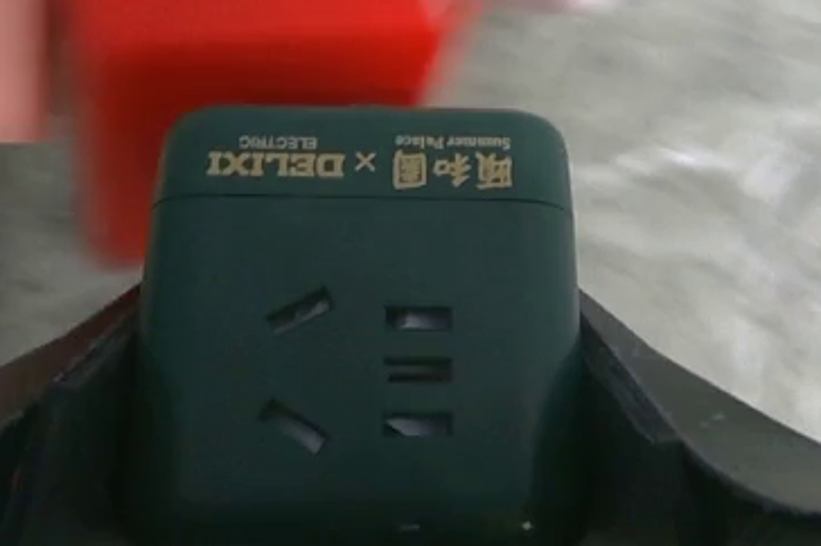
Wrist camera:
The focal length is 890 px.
[request] How much space is there between your fingertips and the dark green cube adapter seen at [357, 321]?
[reply] 41 millimeters
